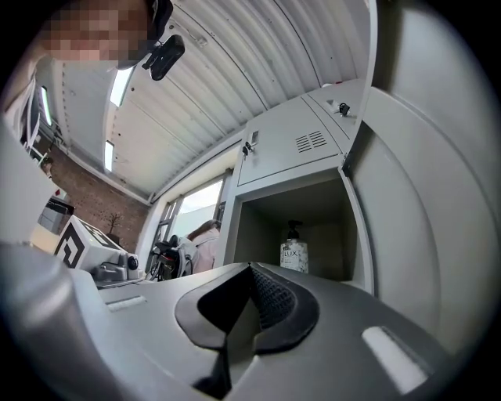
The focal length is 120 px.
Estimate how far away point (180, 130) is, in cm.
152.4
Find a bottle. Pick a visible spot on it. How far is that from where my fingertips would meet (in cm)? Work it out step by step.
Where the fingertips would meet: at (243, 256), depth ~ 10.7 cm
Bottle: at (293, 254), depth ~ 25.2 cm
Ahead = object depth - fingertip depth = 25.2 - 10.7 = 14.5 cm
Right of the fingertips ~ 10.4 cm
Down from the fingertips ~ 7.2 cm
Total distance = sqrt(ahead**2 + right**2 + down**2) = sqrt(14.5**2 + 10.4**2 + 7.2**2) = 19.2 cm
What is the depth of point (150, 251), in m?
2.389
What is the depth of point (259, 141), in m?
0.370
